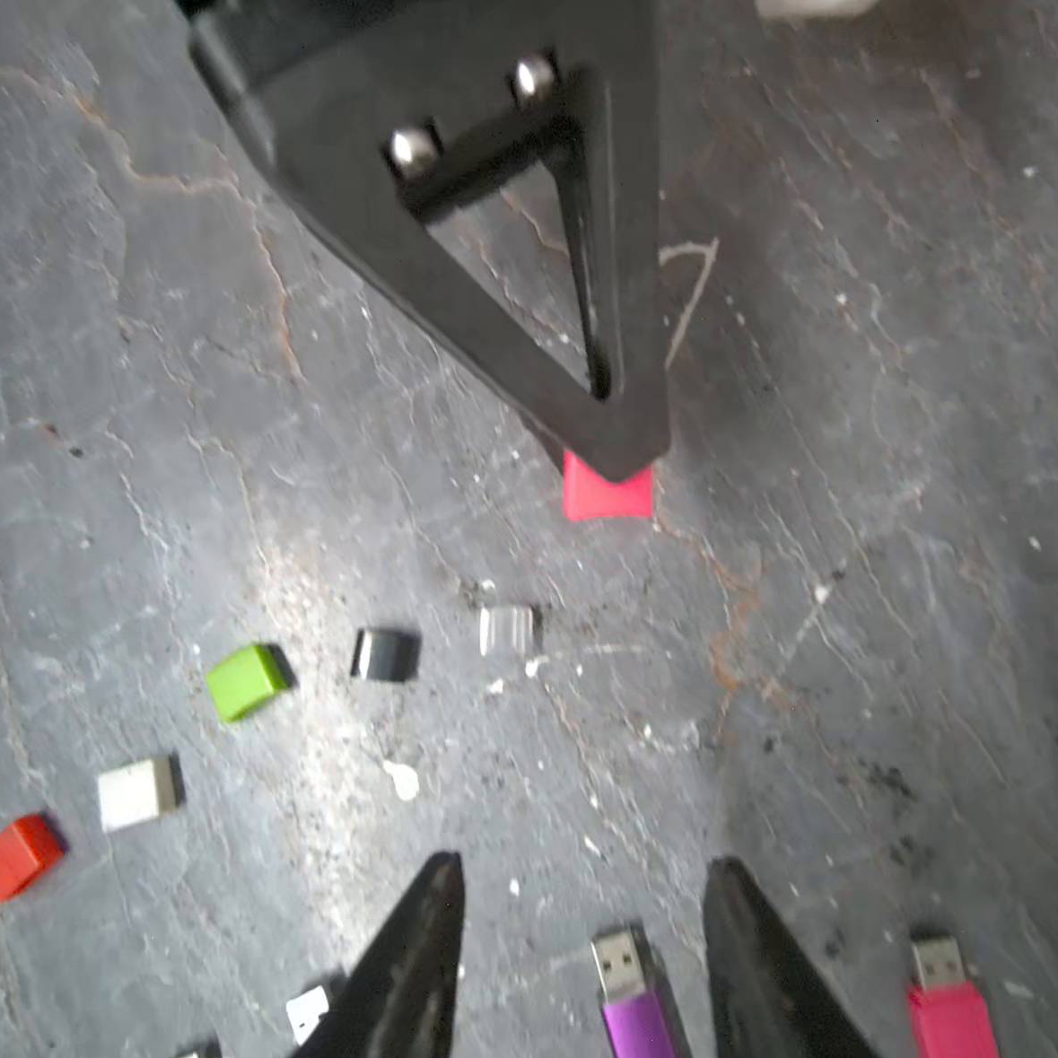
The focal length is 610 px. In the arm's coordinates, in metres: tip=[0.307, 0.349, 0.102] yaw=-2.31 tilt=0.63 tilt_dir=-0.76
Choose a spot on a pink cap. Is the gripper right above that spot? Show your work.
Pink cap: at (607, 494)
Where the gripper would land: (593, 768)
Offset right in the picture ≈ 0.002 m
Offset up in the picture ≈ 0.064 m
Picture right, in the arm's axes = (cos(yaw), sin(yaw)) = (cos(-2.31), sin(-2.31)) = (-0.674, -0.739)
Picture up, in the arm's axes = (-sin(yaw), cos(yaw)) = (0.739, -0.674)
Move = offset right × picture right + offset up × picture up = 0.002 × (-0.674, -0.739) + 0.064 × (0.739, -0.674) = (0.046, -0.045) m
New position = tip + move = (0.307, 0.349) + (0.046, -0.045) = (0.353, 0.304) m
Distance to move = √(0.046² + (-0.045)²) = 0.064 m
Lined up (within 0.02 m)? 0.064 ≥ 0.02, so no
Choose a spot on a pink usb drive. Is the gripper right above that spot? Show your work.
Pink usb drive: at (957, 1018)
Where the gripper would land: (593, 768)
Offset right in the picture ≈ 0.103 m
Offset up in the picture ≈ -0.061 m
Picture right, in the arm's axes = (cos(yaw), sin(yaw)) = (cos(-2.31), sin(-2.31)) = (-0.674, -0.739)
Picture up, in the arm's axes = (-sin(yaw), cos(yaw)) = (0.739, -0.674)
Move = offset right × picture right + offset up × picture up = 0.103 × (-0.674, -0.739) + (-0.061) × (0.739, -0.674) = (-0.115, -0.035) m
New position = tip + move = (0.307, 0.349) + (-0.115, -0.035) = (0.192, 0.314) m
Distance to move = √((-0.115)² + (-0.035)²) = 0.120 m
Lined up (within 0.02 m)? 0.120 ≥ 0.02, so no
